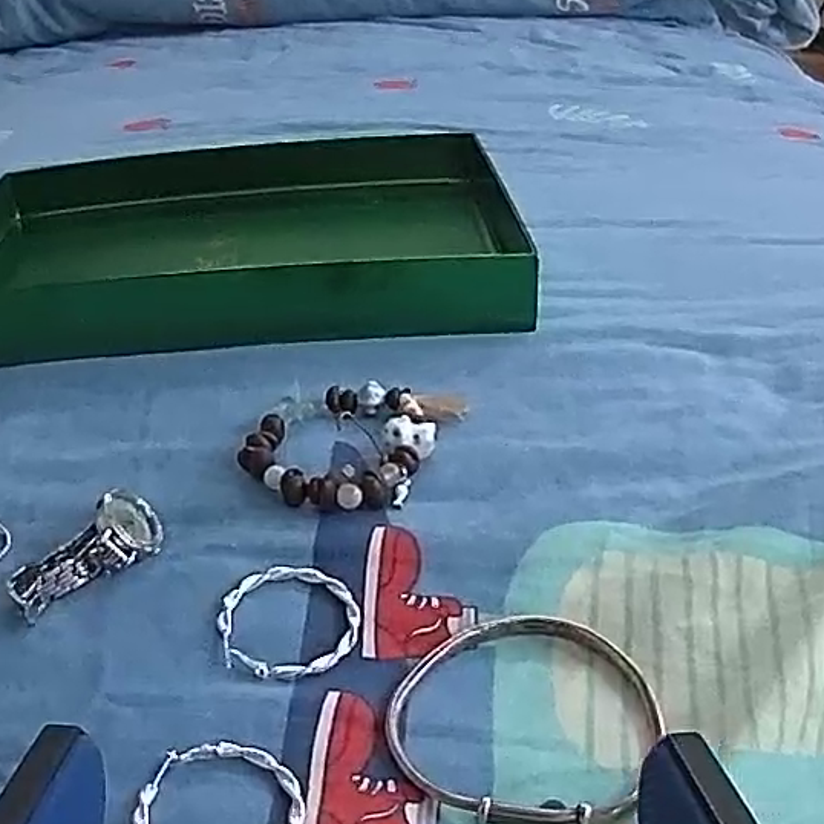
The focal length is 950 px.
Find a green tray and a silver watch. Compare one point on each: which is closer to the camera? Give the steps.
Green tray: at (253, 273), depth ≈ 36.9 cm
Silver watch: at (124, 529), depth ≈ 28.1 cm
Comparison: 28.1 < 36.9
Closer to the camera: silver watch
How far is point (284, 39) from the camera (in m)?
1.16
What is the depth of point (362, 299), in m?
0.38
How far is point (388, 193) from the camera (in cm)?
54.5
